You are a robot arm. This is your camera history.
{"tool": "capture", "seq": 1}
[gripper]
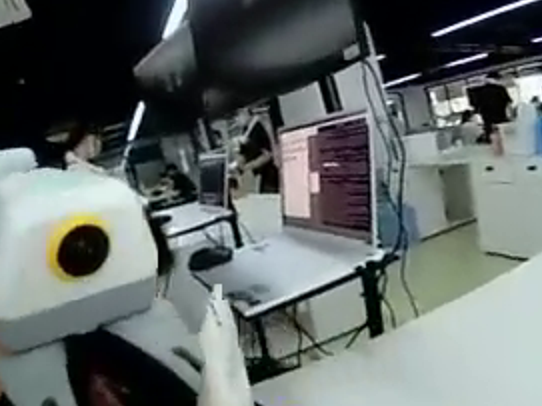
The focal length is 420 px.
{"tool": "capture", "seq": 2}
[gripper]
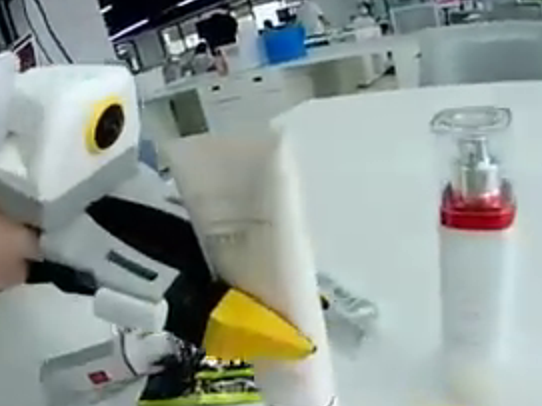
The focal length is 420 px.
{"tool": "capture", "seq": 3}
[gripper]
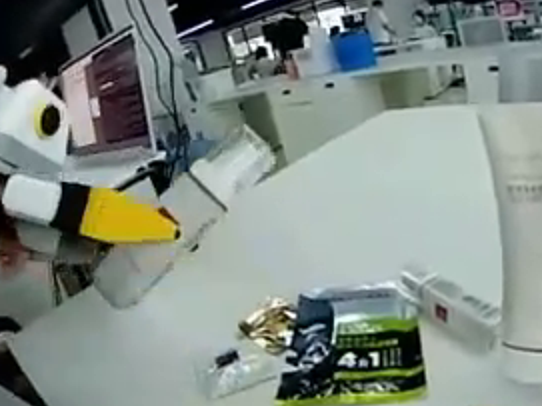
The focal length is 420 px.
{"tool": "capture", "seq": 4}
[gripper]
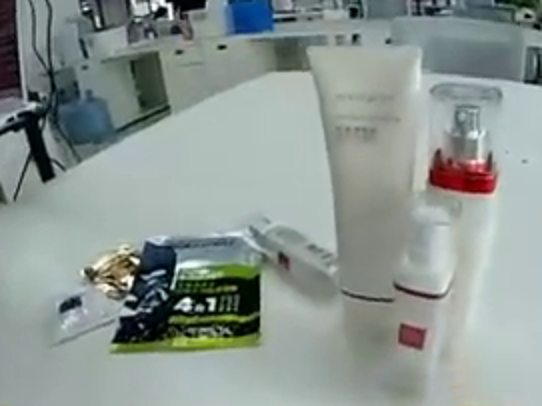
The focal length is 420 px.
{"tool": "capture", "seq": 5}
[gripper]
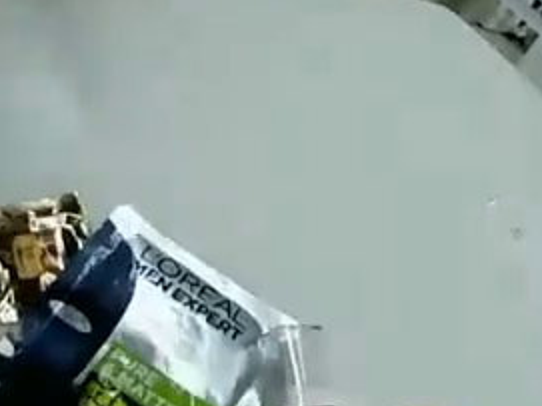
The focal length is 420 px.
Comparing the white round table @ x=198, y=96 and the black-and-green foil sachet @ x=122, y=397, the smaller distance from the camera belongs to the black-and-green foil sachet.
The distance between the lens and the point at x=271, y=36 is 0.42 meters.
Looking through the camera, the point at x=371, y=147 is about 0.35 meters away.
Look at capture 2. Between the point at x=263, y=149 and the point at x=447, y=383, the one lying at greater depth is the point at x=447, y=383.
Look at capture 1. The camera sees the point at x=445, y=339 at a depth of 0.60 meters.
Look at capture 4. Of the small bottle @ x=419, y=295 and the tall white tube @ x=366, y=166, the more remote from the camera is the tall white tube.
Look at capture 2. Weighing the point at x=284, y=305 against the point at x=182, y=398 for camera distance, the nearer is the point at x=284, y=305.
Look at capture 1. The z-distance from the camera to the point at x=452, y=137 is 4.03 meters.
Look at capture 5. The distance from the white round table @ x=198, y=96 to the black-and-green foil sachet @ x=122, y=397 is 0.22 meters.
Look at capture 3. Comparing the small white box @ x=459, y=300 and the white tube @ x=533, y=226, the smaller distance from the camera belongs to the white tube.
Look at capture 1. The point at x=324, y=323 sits 2.09 meters from the camera.
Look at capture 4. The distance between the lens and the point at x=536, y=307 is 0.27 meters.
